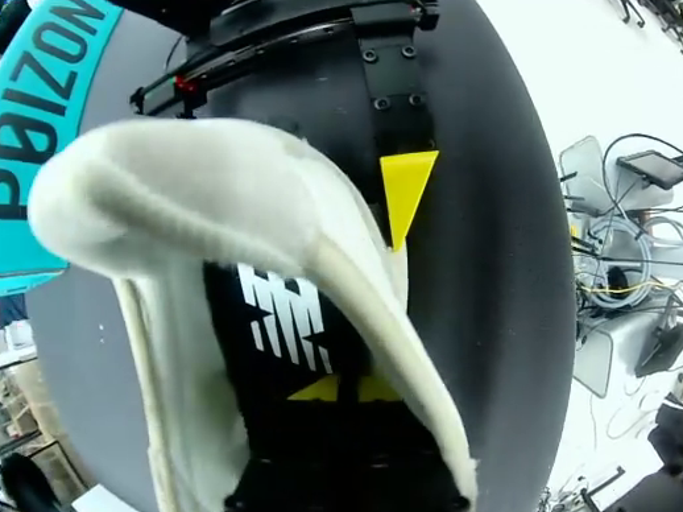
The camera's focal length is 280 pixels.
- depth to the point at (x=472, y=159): 124 millimetres
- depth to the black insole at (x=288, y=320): 103 millimetres
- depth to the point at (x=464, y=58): 122 millimetres
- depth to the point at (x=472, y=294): 124 millimetres
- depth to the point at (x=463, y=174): 124 millimetres
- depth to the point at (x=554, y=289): 117 millimetres
